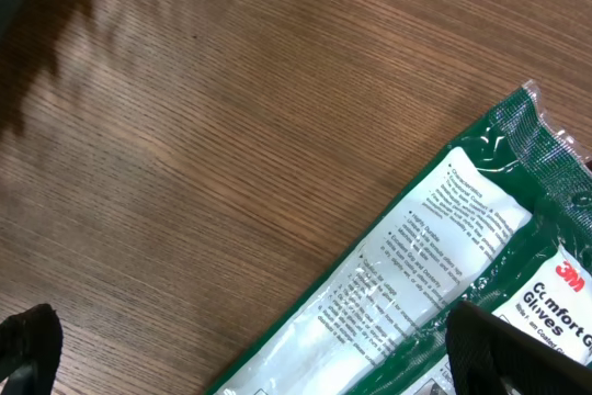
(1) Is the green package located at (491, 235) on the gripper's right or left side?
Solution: right
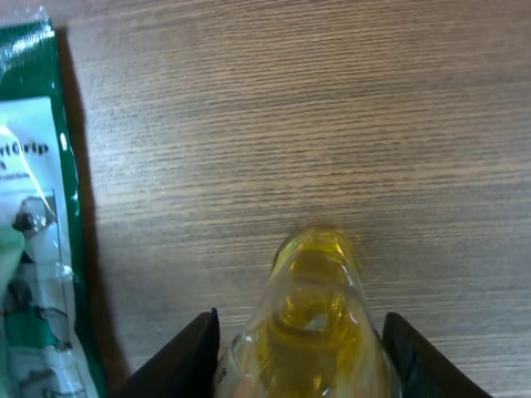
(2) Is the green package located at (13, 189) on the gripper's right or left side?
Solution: left
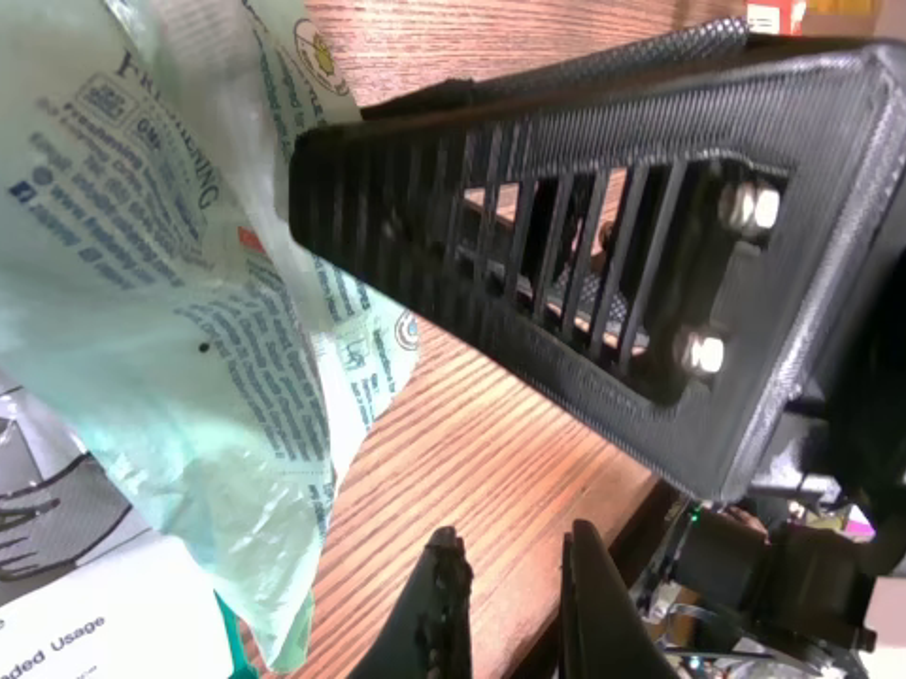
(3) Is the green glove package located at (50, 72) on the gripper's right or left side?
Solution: left
